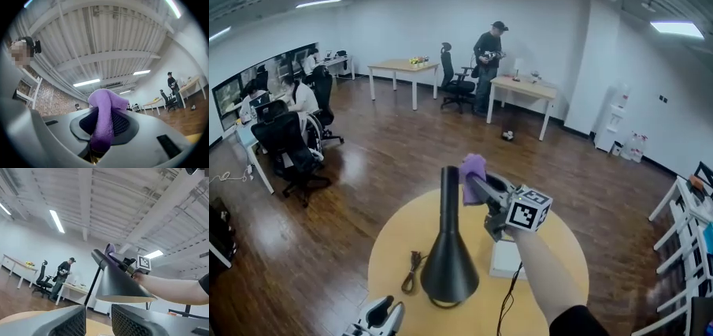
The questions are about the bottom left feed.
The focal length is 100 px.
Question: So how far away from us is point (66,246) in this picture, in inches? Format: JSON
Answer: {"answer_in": 146.1}

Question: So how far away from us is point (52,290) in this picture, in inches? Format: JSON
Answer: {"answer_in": 108.8}

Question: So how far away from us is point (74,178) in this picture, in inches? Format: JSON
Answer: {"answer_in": 70.2}

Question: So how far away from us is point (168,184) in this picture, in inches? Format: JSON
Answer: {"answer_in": 53.2}

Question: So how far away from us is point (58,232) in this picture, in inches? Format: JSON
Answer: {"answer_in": 148.6}

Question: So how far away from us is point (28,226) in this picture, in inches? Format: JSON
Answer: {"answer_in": 139.2}

